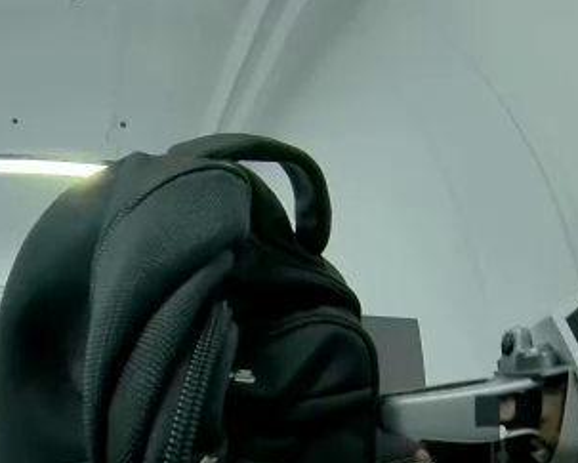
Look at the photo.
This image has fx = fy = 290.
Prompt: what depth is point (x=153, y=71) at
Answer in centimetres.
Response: Point (x=153, y=71) sits about 206.6 cm away.

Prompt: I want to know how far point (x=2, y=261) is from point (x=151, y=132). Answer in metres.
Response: Somewhere around 2.129 m.

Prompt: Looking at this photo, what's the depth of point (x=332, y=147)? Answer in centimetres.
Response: The camera is 162.8 cm from point (x=332, y=147).

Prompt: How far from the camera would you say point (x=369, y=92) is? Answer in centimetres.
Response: That's 142.8 cm.

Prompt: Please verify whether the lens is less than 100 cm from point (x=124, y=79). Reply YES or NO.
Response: NO

